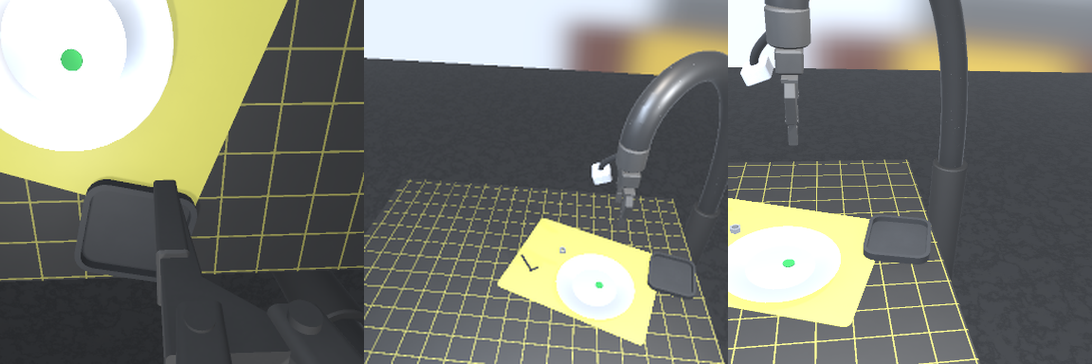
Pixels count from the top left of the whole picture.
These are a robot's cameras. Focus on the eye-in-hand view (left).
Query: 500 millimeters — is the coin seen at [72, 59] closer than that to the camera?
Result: Yes.
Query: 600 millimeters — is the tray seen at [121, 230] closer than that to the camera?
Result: Yes.
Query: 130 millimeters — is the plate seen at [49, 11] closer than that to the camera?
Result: No.
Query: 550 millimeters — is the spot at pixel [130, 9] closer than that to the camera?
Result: Yes.
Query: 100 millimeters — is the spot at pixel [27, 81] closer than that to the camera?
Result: No.
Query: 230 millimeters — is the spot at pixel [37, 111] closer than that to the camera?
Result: No.
